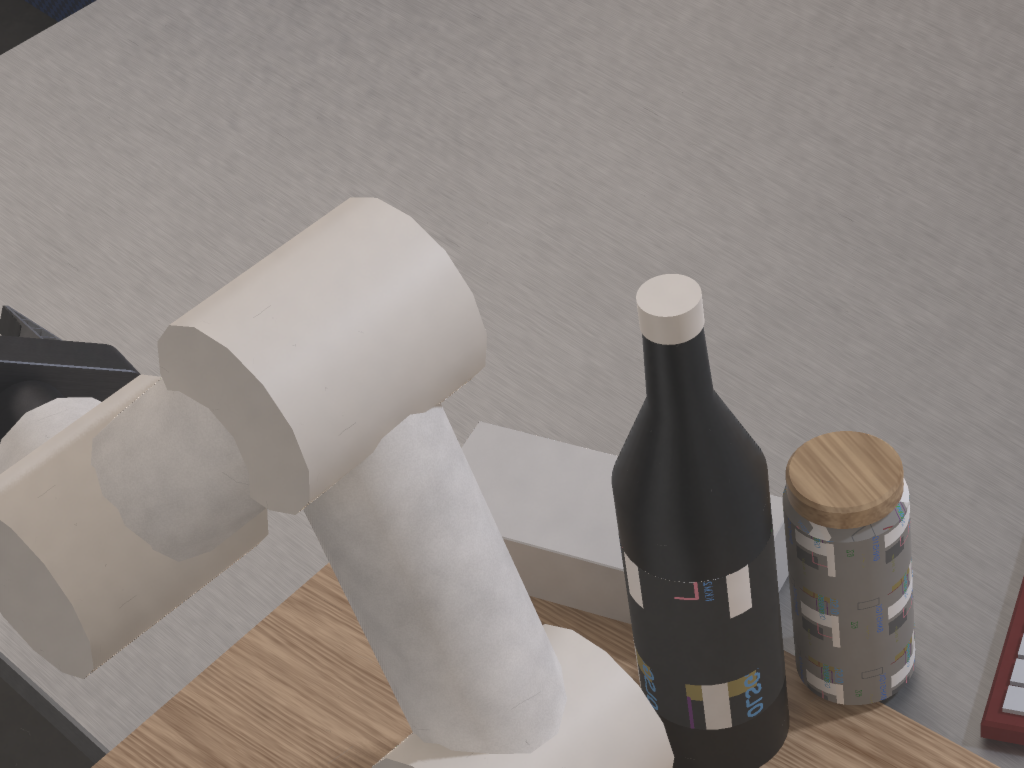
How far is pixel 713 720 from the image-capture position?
1.38 m

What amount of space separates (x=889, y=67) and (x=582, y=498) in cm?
48.6

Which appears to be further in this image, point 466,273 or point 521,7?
point 521,7

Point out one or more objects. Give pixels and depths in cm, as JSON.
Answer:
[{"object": "jar", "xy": [850, 567], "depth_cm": 135.5}]

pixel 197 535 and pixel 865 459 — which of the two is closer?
pixel 197 535

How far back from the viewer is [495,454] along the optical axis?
60.86 inches

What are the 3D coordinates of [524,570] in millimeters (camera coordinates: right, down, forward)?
(7, 104, 1507)

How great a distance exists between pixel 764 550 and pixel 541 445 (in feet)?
0.84

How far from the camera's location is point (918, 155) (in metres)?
1.77

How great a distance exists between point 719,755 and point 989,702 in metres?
0.14

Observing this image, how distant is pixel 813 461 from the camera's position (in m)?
1.36

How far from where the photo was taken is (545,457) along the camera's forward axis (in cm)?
153.9

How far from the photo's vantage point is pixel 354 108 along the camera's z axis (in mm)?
1886

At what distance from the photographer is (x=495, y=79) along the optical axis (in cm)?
189.1

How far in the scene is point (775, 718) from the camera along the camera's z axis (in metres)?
1.40

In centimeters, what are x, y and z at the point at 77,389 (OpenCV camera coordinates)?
(-22.1, 0.3, 137.7)

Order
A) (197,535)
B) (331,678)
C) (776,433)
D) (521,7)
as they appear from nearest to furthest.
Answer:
(197,535), (331,678), (776,433), (521,7)
